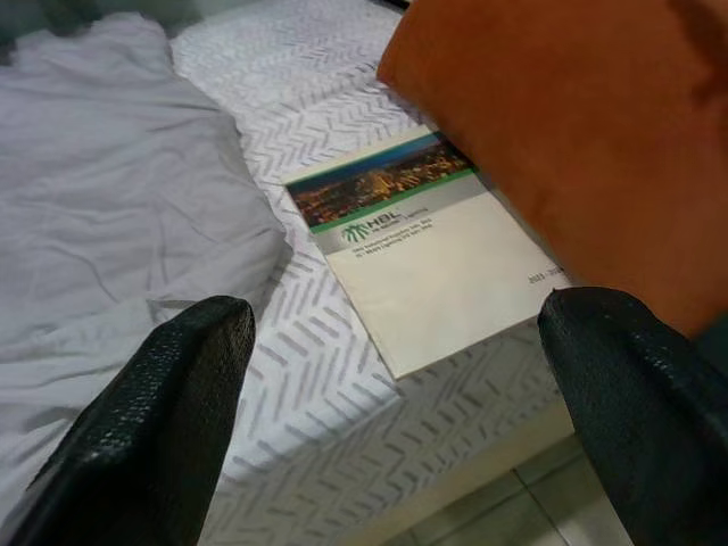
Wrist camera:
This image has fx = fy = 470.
### Where along the depth axis is point x=30, y=320, counting from the camera (cm)? Digits only.
39.0

### How far does the booklet at x=421, y=243 lie from the point of view of this shot (cm)? Digits only.
43.2

### How far back from the lens is point x=296, y=416 (cm)? Digits only.
34.6

### What's the distance to point x=440, y=386 from the camera position (cm)? Digits only.
37.0

### Is the camera more than 80 cm away from point x=121, y=349?
no

### Looking at this photo, what's the depth of point x=673, y=34 (cm)? Digits only.
32.6

